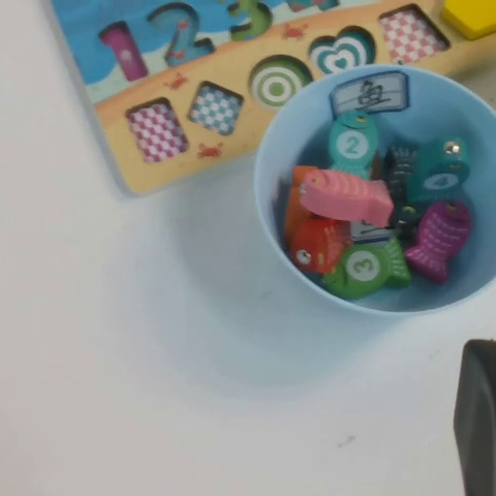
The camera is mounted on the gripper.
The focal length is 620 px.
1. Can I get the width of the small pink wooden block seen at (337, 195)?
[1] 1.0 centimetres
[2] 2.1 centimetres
[2] 2.1 centimetres
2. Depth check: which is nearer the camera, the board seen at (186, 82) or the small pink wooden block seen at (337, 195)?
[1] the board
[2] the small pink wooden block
[2] the small pink wooden block
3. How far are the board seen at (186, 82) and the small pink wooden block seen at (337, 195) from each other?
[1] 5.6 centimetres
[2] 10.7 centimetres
[2] 10.7 centimetres
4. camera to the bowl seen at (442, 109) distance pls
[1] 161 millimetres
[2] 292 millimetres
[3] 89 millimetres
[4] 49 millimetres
[2] 292 millimetres
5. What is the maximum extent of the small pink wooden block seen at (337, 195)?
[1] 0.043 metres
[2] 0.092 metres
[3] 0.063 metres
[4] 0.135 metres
[1] 0.043 metres
